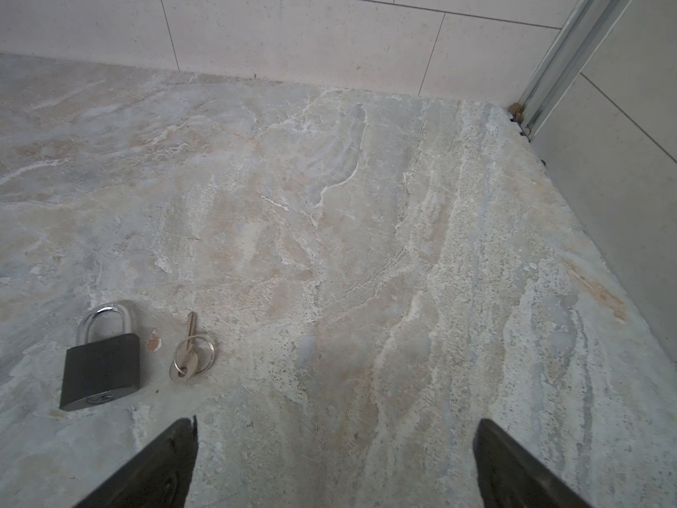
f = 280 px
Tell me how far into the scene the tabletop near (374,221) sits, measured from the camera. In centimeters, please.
around 24.1cm
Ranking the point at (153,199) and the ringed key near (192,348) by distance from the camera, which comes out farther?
the point at (153,199)
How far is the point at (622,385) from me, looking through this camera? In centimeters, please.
around 18.7cm
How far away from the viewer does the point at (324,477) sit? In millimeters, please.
around 134mm
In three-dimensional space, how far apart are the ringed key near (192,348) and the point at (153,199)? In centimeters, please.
around 12.7cm
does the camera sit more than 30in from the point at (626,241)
no
